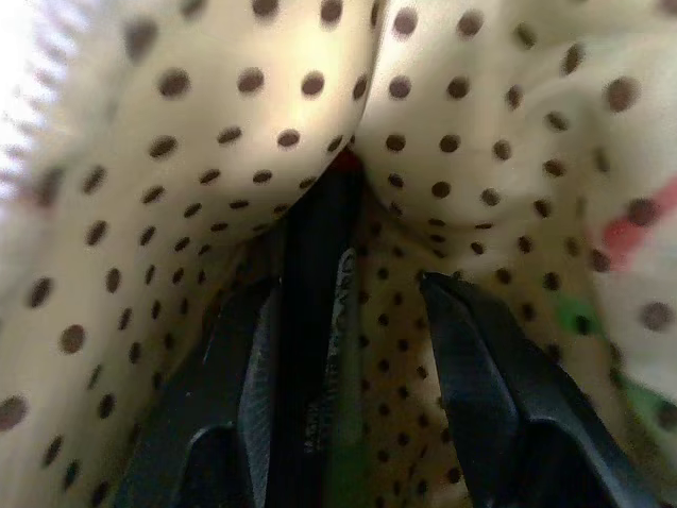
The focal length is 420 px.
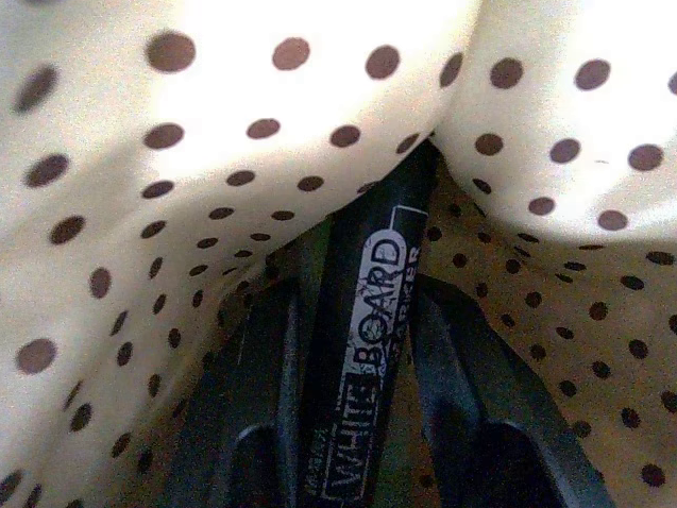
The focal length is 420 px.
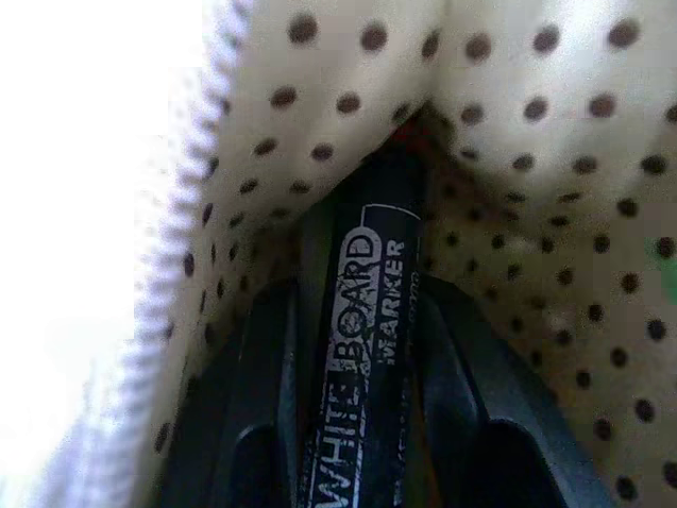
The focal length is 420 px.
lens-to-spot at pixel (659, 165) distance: 6.8 centimetres
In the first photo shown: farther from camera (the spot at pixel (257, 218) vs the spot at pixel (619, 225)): the spot at pixel (257, 218)
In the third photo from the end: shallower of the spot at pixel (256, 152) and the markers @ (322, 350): the spot at pixel (256, 152)
